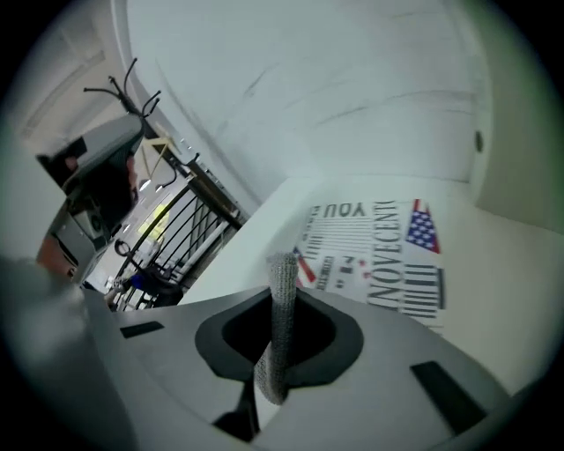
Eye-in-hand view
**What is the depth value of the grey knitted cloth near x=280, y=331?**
8.0 cm

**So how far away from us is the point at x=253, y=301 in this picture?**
7.5 cm

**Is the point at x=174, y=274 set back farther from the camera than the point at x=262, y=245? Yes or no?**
Yes

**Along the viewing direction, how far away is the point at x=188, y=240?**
270.7 cm

